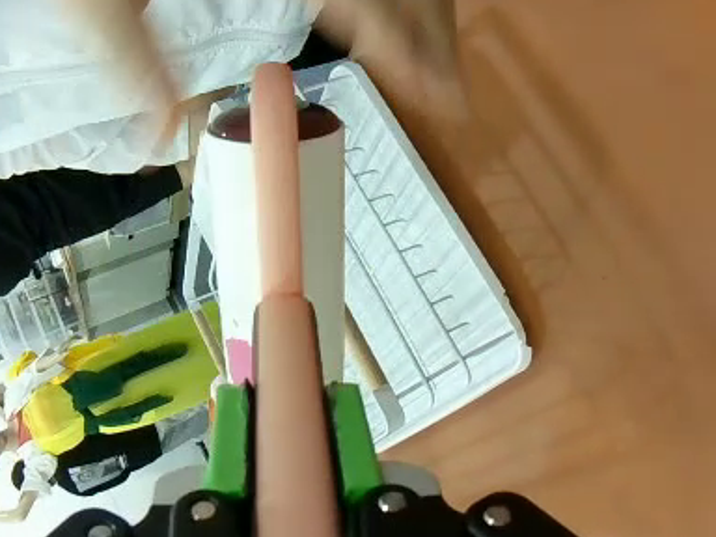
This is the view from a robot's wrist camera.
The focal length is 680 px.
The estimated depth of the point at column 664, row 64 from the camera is 34 centimetres.
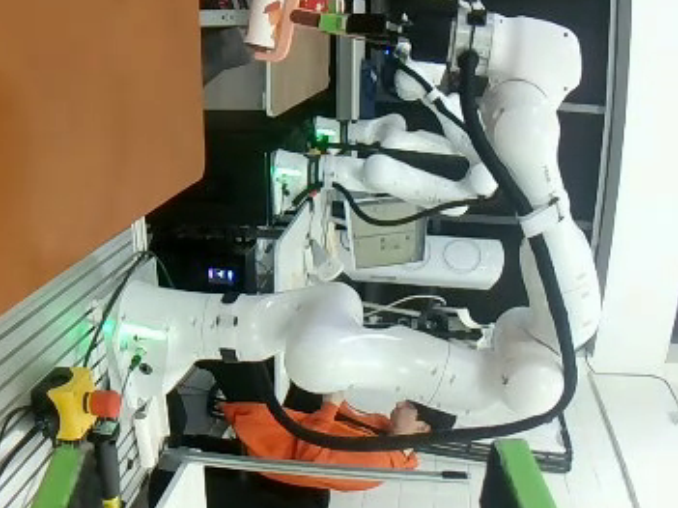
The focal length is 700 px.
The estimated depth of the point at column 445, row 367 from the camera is 99 centimetres.
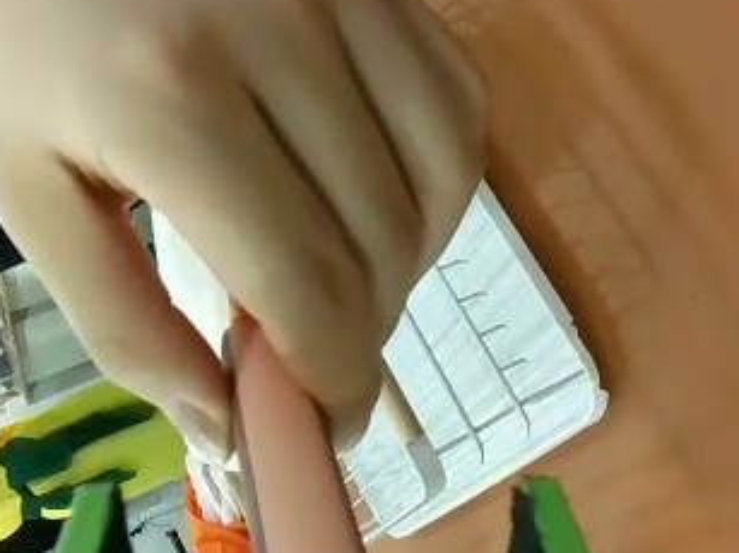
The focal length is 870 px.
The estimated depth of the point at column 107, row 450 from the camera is 268 centimetres.
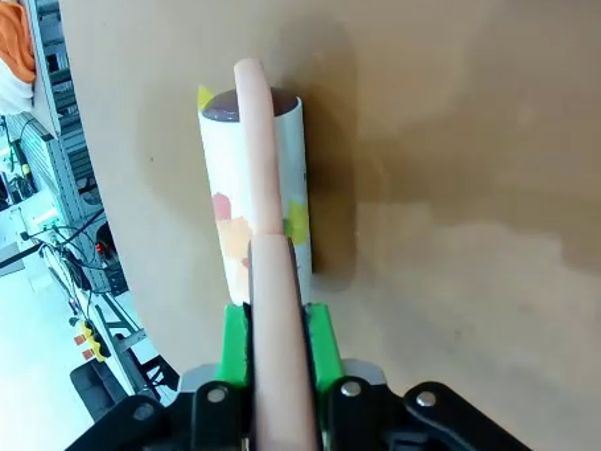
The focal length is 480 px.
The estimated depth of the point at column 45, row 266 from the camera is 245 centimetres.
